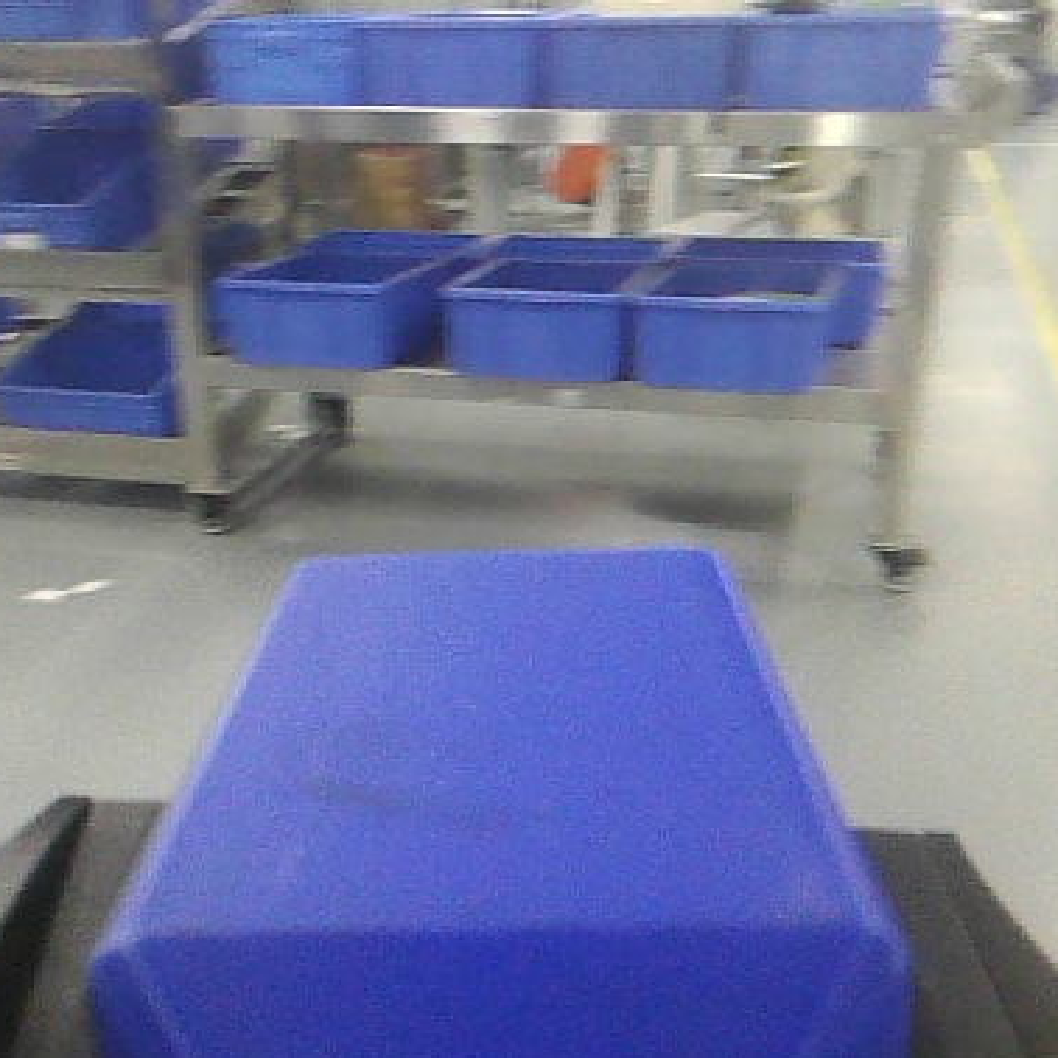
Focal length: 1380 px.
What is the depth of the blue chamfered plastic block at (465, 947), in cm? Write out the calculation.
Real span: about 4.5 cm
Opposite edges: (102, 947), (902, 947)
Apparent span = 902 - 102 = 800 px
Distance = focal length * real span / apparent span = 1380 * 4.5 / 800 = 7.8 cm
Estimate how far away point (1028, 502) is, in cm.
280.0
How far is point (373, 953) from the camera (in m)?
0.077
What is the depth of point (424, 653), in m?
0.111
